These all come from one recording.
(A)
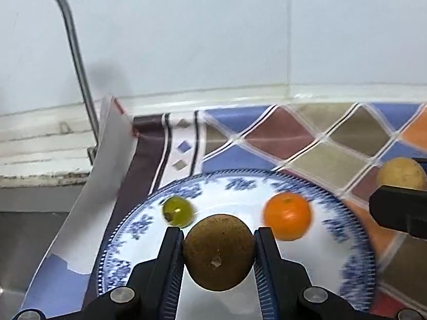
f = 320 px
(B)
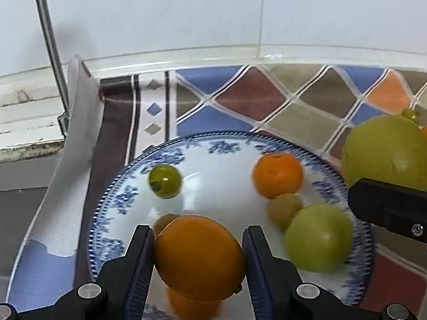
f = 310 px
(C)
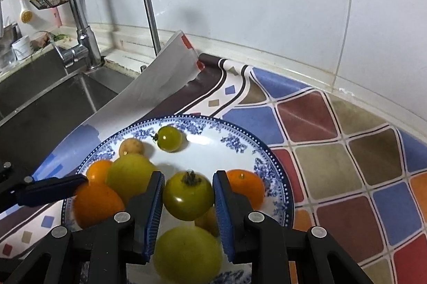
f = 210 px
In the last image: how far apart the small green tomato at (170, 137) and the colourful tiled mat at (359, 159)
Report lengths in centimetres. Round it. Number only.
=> 22
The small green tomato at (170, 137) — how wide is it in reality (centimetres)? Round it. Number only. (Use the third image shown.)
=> 3
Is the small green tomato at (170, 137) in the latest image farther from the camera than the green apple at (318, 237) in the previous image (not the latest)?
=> yes
